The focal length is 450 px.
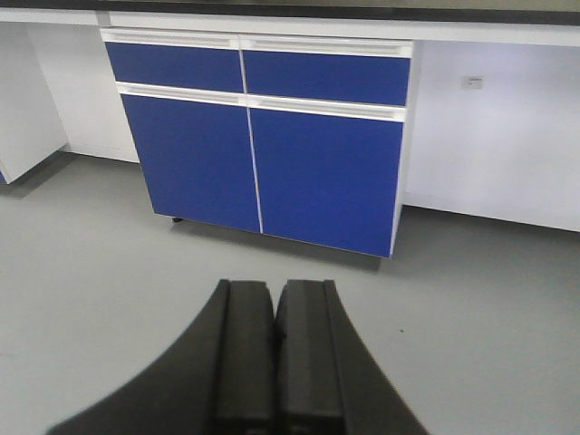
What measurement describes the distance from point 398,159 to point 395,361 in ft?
1.746

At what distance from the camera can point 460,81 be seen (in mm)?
1162

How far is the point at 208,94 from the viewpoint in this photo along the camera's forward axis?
1.109 metres

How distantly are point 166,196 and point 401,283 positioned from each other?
74.4cm

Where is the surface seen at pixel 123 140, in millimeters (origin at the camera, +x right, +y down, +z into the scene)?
(-631, -230, 1817)

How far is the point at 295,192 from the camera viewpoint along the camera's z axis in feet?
3.765

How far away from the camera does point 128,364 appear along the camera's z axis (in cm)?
117.3

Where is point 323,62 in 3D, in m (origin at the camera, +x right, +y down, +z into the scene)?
(0.094, -0.287, 0.954)

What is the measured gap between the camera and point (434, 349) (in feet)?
3.809

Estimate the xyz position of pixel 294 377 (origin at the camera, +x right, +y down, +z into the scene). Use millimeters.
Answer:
(3, 33, 83)

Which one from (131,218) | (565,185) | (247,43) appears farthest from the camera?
(131,218)

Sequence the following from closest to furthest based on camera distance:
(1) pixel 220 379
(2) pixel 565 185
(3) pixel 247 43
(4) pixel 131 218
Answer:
(1) pixel 220 379 < (3) pixel 247 43 < (2) pixel 565 185 < (4) pixel 131 218

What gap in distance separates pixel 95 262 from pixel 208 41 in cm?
89.5

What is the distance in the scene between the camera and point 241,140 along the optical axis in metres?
1.140

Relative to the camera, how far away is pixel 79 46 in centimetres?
160.5

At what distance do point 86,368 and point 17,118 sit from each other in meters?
1.018

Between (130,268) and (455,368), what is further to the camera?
(130,268)

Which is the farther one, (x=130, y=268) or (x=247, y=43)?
(x=130, y=268)

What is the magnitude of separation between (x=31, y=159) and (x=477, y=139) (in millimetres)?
1623

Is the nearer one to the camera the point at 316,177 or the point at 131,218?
the point at 316,177

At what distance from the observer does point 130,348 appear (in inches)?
47.87

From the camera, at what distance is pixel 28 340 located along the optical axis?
126.8 centimetres

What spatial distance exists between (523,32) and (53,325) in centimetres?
137.4
